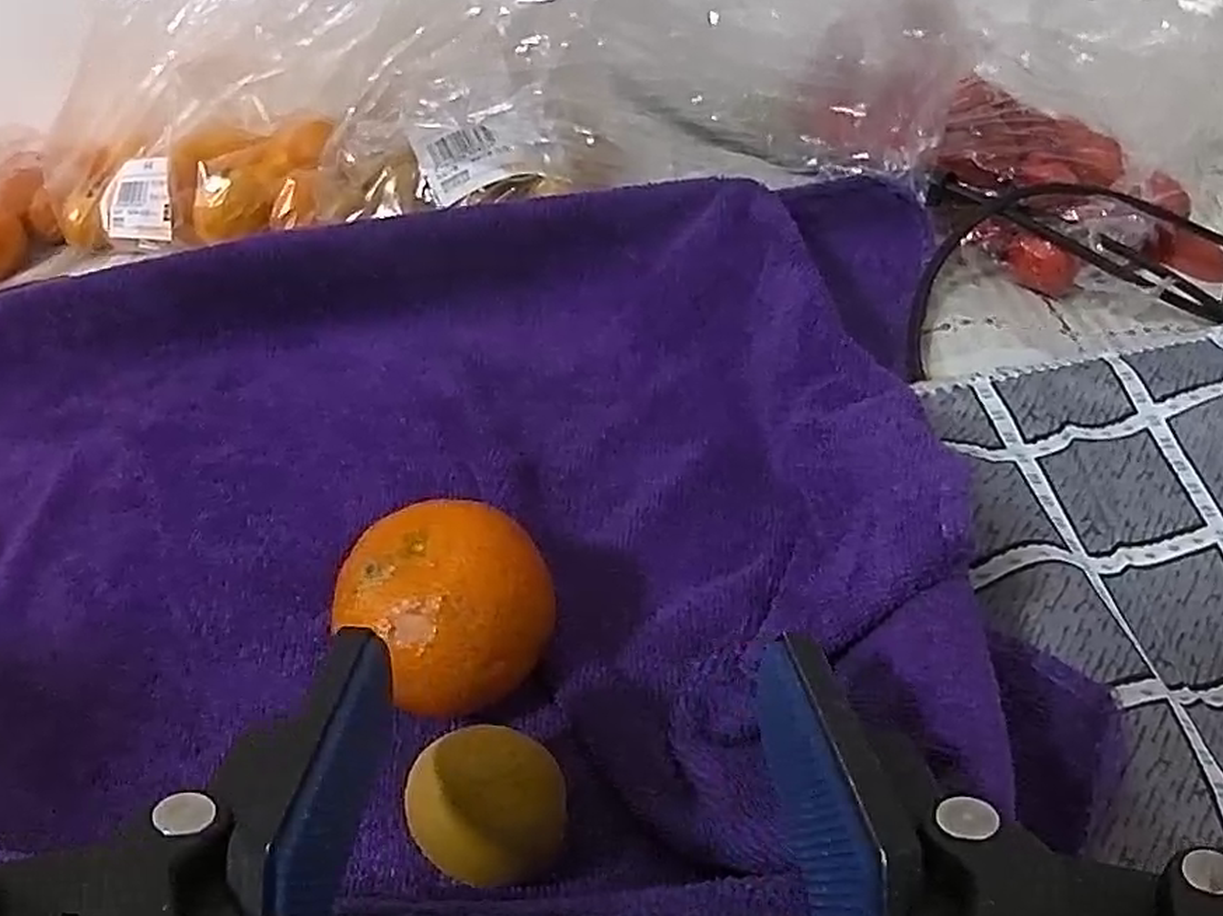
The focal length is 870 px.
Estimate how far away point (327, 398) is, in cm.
24.2
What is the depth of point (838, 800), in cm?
7.9
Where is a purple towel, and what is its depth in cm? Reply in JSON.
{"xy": [142, 465], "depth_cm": 22.9}
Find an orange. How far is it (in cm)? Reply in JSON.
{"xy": [446, 579], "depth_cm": 14.6}
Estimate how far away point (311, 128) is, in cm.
34.0
